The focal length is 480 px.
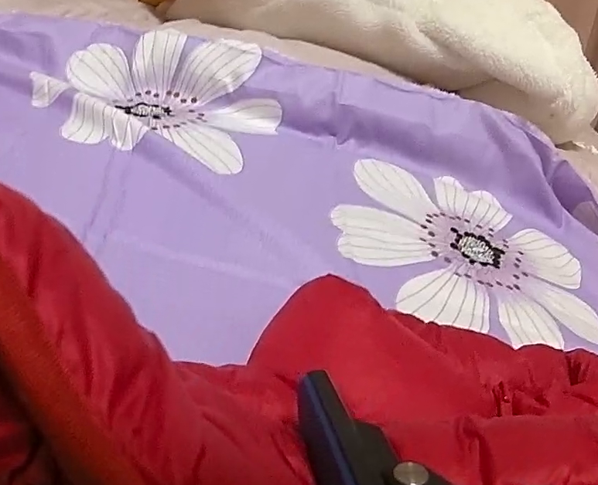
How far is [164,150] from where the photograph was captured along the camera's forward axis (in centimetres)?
29.6

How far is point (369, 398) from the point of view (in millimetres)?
145

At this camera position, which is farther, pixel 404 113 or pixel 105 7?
pixel 105 7

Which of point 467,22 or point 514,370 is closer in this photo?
point 514,370

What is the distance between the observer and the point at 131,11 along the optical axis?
20.28 inches

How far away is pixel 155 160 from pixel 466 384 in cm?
22.7

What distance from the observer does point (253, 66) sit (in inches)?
16.40

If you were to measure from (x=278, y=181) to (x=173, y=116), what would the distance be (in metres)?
0.130

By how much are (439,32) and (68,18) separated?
15.14 inches

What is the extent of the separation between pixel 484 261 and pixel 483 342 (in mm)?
142

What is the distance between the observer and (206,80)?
1.361 feet

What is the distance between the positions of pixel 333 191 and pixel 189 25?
0.853 ft

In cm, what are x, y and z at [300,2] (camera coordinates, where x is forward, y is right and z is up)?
(47.0, 1.1, 25.7)

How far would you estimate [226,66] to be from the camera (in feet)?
1.358

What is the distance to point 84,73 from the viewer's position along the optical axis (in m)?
0.402

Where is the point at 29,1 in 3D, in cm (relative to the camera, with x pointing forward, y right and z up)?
(46.8, -31.5, 30.9)

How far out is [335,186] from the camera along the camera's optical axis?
0.351 metres

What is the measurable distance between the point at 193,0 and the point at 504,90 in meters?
0.378

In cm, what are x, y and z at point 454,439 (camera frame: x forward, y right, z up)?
(11.9, 4.5, -5.2)

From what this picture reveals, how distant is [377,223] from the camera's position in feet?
1.056

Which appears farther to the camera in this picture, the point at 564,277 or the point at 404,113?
the point at 404,113

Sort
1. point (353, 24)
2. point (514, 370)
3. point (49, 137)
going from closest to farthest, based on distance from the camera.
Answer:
point (514, 370) < point (49, 137) < point (353, 24)

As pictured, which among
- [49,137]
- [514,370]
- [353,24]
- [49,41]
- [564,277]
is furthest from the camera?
[353,24]
